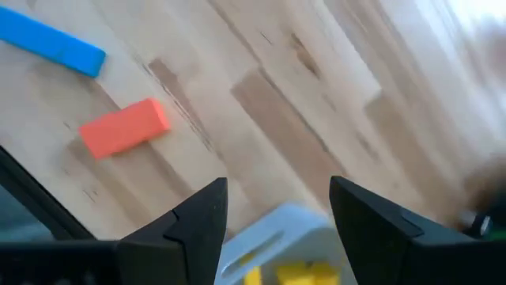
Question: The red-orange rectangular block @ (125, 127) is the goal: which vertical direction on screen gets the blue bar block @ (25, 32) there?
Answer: down

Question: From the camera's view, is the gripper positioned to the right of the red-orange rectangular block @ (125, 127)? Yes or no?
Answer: yes

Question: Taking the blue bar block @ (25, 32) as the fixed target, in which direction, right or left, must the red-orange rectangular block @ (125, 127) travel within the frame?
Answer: left

